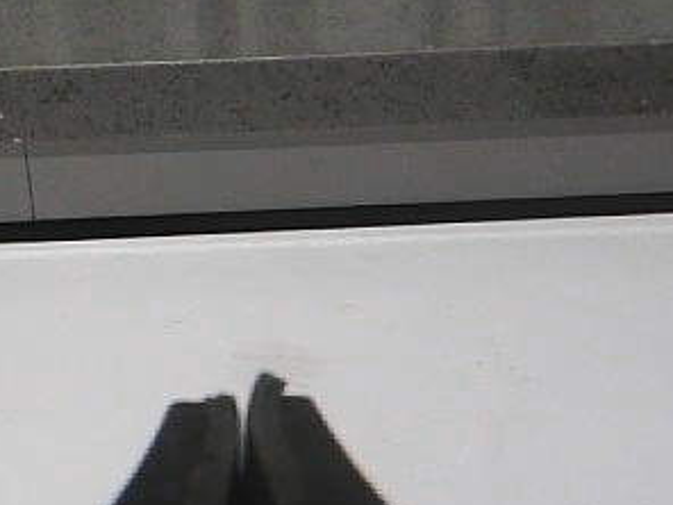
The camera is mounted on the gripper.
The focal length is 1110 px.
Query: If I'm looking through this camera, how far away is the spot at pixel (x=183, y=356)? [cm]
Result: Approximately 47.7 cm.
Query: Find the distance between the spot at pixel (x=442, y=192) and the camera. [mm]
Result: Depth: 596 mm.
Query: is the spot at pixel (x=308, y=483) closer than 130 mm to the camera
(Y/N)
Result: Y
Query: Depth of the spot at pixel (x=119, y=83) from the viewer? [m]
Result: 0.539 m, roughly.
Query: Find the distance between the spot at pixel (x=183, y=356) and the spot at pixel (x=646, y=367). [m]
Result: The distance is about 0.192 m.
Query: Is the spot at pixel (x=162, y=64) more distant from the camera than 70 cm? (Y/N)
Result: N
